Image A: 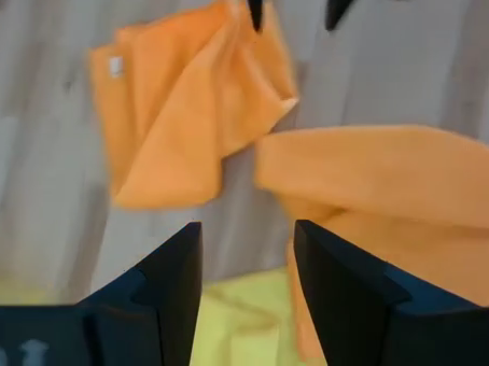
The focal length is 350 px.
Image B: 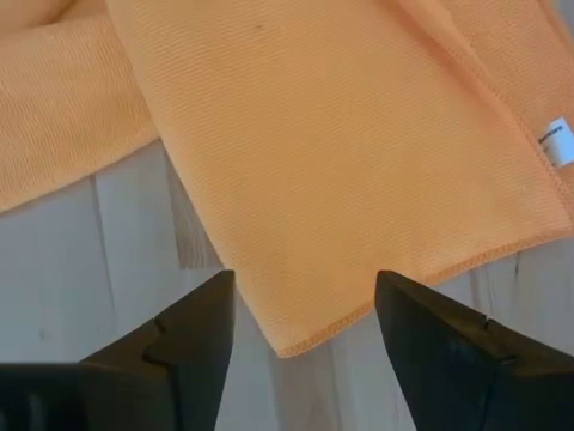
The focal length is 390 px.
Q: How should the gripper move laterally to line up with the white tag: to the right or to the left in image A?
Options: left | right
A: left
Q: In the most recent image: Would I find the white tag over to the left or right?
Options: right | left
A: right
